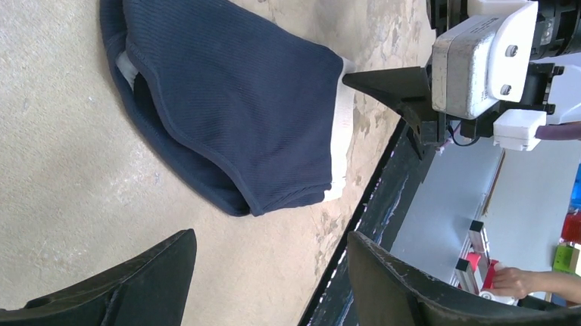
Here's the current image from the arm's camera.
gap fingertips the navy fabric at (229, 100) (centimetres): 12.3
